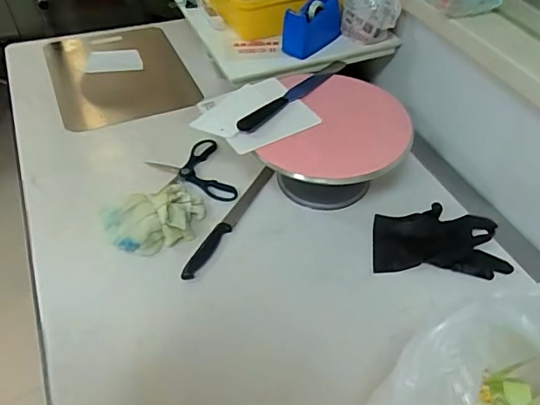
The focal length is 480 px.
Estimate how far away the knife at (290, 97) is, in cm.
90.0
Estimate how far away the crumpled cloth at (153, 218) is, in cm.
82.0
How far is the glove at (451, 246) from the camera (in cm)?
84.2
